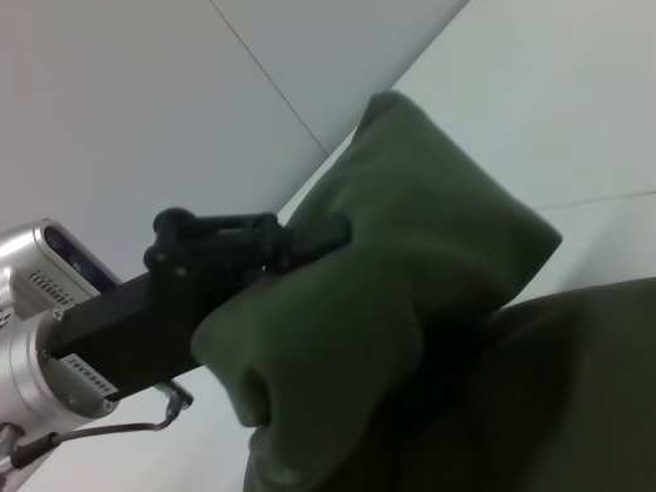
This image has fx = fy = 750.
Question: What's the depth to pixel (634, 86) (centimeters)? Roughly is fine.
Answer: 62 cm.

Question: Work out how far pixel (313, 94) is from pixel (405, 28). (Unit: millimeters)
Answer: 205 mm.

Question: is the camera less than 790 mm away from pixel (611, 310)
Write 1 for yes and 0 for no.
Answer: 1

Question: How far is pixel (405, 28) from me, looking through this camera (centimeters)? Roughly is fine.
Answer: 116 cm.

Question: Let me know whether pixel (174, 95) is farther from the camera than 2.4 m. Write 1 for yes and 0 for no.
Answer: 0

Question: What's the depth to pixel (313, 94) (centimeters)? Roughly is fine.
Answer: 107 cm.

